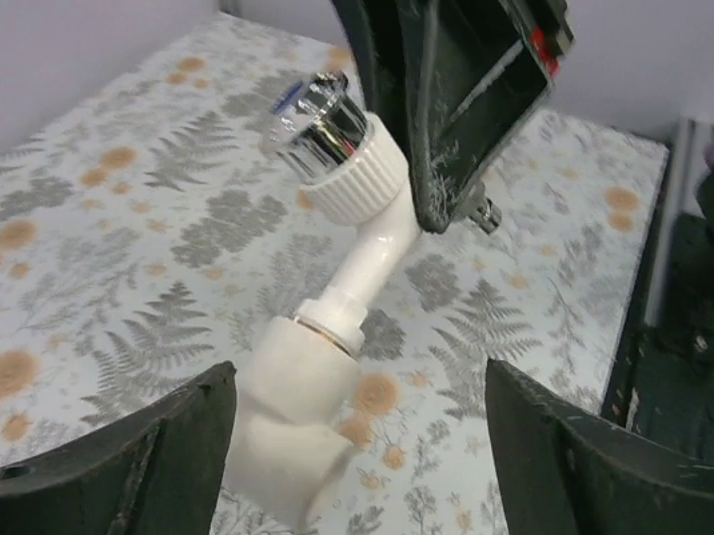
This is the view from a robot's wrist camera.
Operator: find the forward offset of the shiny silver cap seen at (315, 130) from the fingertips along the gripper's axis
Use inches. Return JSON.
Robot: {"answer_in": 2.7}
Operator: Is the gripper more to the left than the shiny silver cap seen at (315, 130) is? Return JSON.
Robot: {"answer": false}
